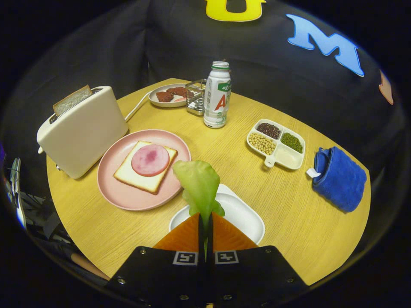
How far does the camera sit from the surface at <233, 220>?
208 mm

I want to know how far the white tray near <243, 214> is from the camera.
212 mm

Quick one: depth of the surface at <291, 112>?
490 mm

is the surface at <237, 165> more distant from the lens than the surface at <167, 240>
yes

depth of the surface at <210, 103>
308 mm

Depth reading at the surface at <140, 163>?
263 mm

